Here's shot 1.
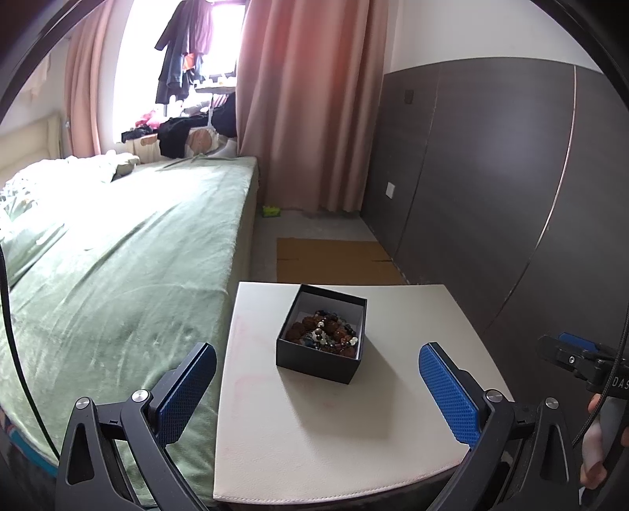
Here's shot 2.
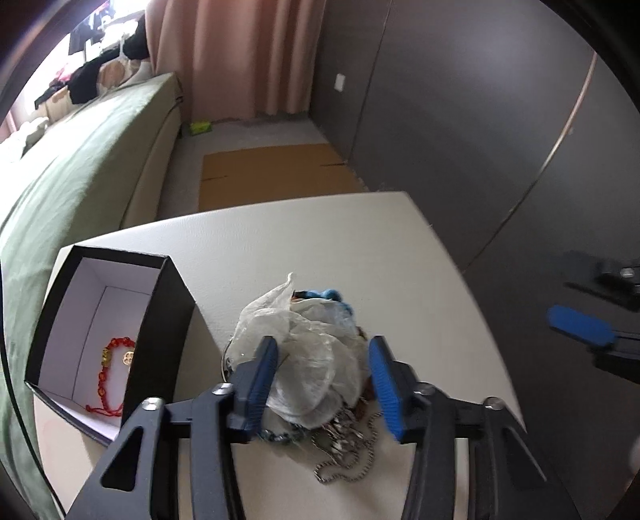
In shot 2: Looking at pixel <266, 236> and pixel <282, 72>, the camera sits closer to pixel <266, 236>.
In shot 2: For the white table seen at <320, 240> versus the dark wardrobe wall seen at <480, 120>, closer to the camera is the white table.
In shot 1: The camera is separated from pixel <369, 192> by 167.5 cm.
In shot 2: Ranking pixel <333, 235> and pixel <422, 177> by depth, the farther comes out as pixel <422, 177>.
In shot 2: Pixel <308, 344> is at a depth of 11.7 cm.
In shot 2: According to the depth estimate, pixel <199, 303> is 17.0 cm from the camera.
